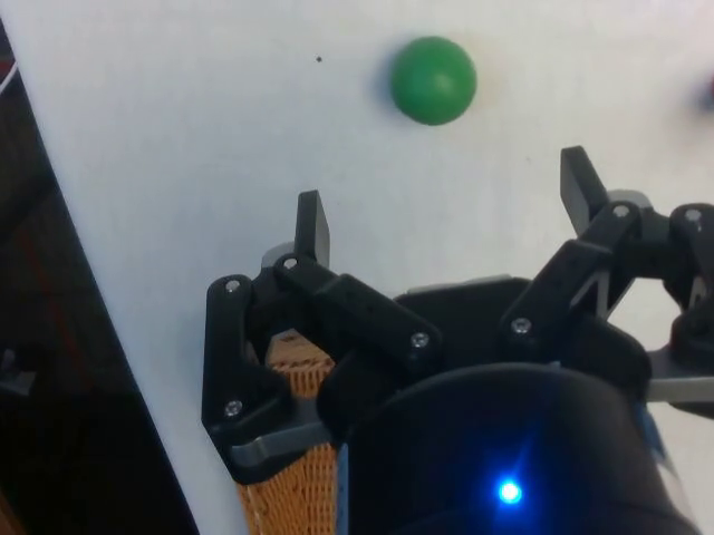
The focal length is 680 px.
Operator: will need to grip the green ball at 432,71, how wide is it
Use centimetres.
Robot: I'd say 4.2 centimetres.
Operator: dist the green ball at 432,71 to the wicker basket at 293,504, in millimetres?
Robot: Best guess: 361 millimetres.
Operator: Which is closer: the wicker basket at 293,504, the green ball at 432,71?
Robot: It looks like the green ball is nearer.
